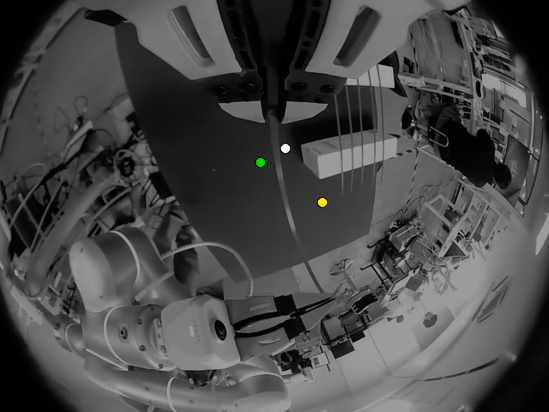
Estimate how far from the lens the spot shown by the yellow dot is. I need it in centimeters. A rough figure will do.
approx. 62 cm

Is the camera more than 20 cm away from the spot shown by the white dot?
yes

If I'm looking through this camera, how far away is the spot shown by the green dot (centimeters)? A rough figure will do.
approx. 50 cm

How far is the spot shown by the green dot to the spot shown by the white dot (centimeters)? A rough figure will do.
approx. 8 cm

